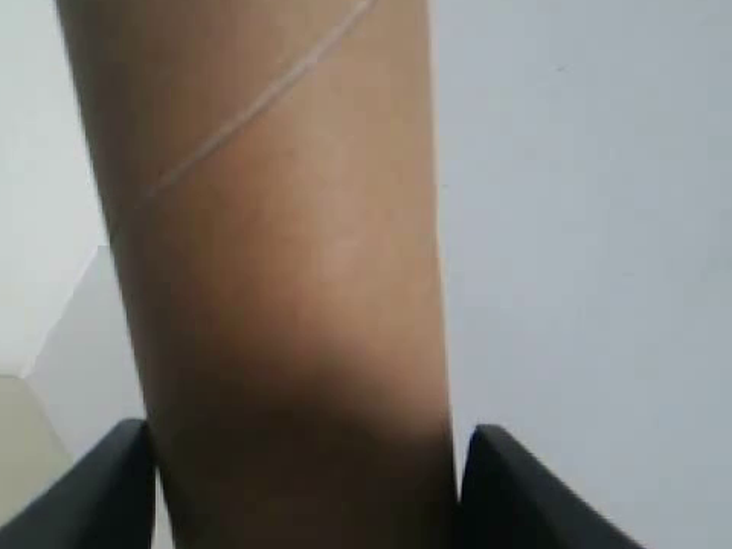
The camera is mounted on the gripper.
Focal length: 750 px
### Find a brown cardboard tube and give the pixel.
<272, 246>

